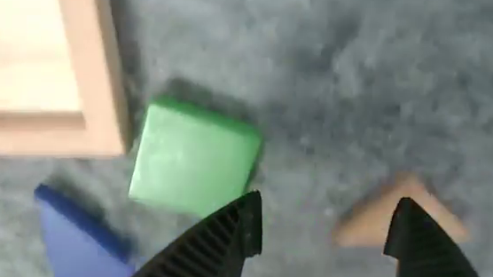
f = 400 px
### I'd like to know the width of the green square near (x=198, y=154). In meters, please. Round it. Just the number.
0.03

